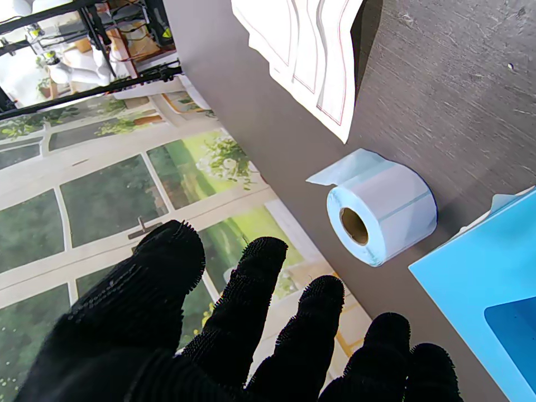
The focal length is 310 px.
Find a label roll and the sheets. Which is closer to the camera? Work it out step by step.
Label roll: at (382, 211), depth ≈ 26.5 cm
Sheets: at (310, 51), depth ≈ 33.0 cm
Compare the depths: 26.5 < 33.0
Answer: label roll
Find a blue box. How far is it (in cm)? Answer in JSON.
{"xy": [516, 290], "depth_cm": 16.9}
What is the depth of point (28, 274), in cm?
54.2
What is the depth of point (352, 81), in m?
0.294
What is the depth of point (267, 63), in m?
0.434
